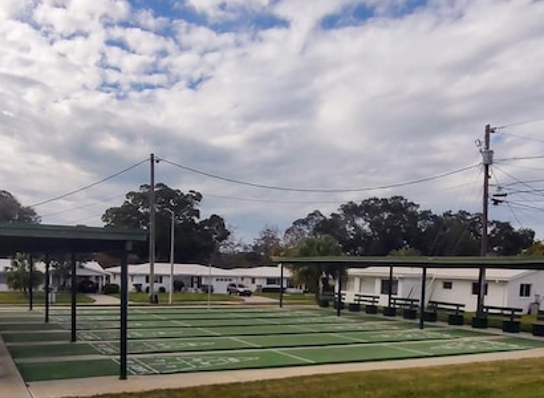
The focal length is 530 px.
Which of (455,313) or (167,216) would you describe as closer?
(455,313)

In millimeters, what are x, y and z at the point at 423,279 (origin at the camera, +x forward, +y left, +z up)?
(21731, -5995, -3197)

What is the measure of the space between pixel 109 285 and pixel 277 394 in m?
35.8

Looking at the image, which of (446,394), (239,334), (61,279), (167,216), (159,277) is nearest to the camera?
(446,394)

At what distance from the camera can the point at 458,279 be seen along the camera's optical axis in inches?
1368

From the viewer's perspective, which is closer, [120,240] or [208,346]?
[120,240]

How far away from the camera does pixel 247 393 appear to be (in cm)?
876

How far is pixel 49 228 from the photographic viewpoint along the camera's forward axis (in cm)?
945

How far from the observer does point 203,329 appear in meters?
18.5

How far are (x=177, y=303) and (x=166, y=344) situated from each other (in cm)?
1920

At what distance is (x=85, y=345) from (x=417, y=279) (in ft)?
87.5

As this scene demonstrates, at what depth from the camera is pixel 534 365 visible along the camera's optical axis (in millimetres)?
12646

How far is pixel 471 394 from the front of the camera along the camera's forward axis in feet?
30.3

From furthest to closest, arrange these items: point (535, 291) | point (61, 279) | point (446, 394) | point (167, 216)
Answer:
point (167, 216), point (61, 279), point (535, 291), point (446, 394)

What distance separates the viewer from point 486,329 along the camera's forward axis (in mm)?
22137

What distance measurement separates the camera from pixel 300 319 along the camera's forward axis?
78.9ft

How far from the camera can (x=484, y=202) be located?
2647cm

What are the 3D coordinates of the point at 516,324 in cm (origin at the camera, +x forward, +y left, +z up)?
(2149, -945, -487)

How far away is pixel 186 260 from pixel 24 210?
22353mm

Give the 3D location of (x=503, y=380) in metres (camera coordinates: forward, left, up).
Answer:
(10.62, -4.42, -3.48)

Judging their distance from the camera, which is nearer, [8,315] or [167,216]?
[8,315]

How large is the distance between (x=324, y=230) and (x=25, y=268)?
48.5 meters

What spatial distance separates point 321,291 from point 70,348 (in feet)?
80.4
